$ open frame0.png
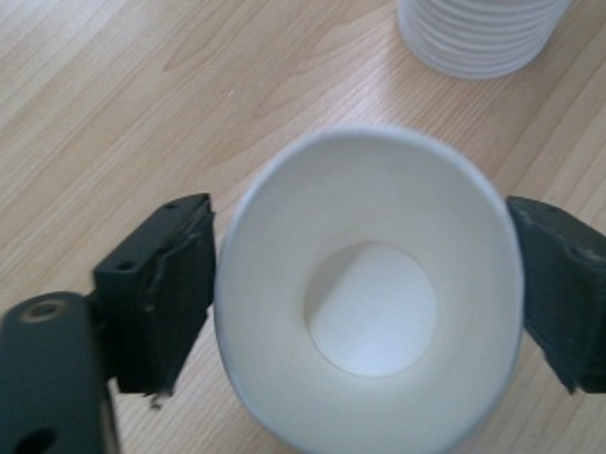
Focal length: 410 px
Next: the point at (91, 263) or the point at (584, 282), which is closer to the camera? the point at (584, 282)
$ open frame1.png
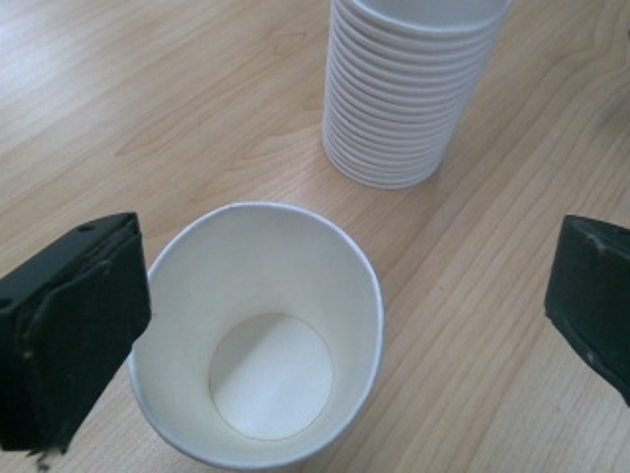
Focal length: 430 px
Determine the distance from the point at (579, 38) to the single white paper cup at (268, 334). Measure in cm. 31.3 centimetres
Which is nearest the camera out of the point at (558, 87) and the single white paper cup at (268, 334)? the single white paper cup at (268, 334)
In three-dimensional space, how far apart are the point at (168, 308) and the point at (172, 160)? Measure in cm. 12.7 centimetres
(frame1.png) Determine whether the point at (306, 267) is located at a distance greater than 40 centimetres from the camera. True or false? false
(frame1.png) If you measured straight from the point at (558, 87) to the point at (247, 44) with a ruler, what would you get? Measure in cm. 21.4 centimetres
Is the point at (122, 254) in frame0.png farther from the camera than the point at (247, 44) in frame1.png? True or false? false
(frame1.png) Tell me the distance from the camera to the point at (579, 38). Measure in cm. 31.3 centimetres
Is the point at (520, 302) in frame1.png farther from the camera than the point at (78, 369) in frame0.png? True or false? true
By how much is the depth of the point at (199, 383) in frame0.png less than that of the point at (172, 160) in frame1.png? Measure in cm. 7.1 centimetres
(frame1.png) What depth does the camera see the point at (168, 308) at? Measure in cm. 14.0 centimetres
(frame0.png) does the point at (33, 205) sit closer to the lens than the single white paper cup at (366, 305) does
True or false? false
